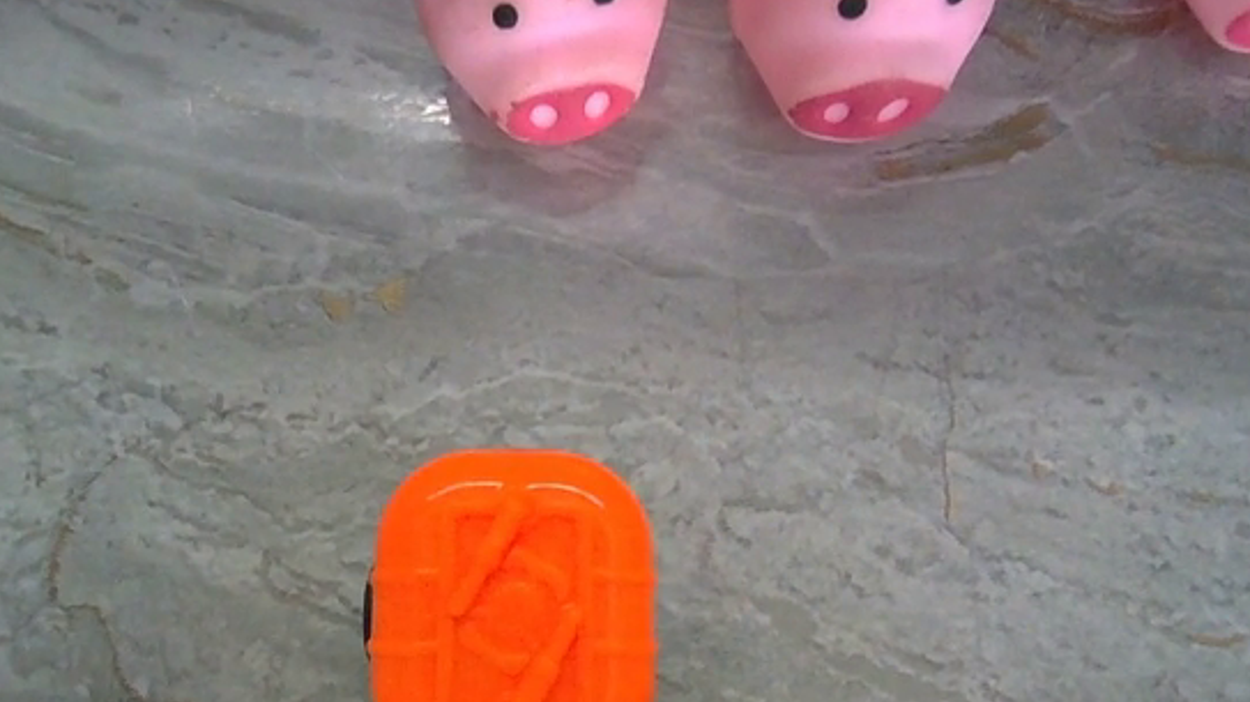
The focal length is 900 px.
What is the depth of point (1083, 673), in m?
0.105
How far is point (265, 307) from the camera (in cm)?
12.0
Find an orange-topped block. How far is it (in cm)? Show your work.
Location: (512, 645)
Opposite edges: (371, 617), (652, 617)
Size in the image = 652 - 371 = 281 px
Actual size ~ 2.4 cm
Distance = focal length * actual size / size in the image = 900 * 2.4 / 281 = 7.7 cm
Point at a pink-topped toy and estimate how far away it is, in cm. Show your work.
Location: (542, 8)
Opposite edges: (424, 29), (659, 29)
Size in the image = 659 - 424 = 235 px
Actual size ~ 2.8 cm
Distance = focal length * actual size / size in the image = 900 * 2.8 / 235 = 10.7 cm
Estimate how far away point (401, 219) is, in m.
0.120
